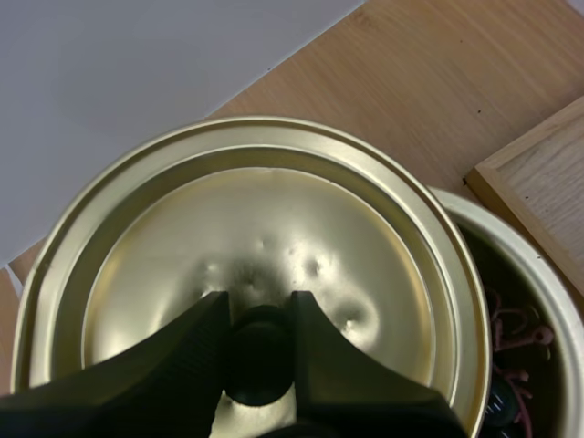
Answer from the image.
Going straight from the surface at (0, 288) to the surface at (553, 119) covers 40.8 centimeters.
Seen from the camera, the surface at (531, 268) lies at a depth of 14.5 centimeters.
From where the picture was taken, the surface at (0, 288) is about 28.4 centimeters away.
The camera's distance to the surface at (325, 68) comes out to 25.9 centimeters.
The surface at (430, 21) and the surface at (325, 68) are 8.0 centimeters apart.
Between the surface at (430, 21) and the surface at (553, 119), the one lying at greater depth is the surface at (430, 21).
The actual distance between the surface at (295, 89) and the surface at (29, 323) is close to 21.1 centimeters.
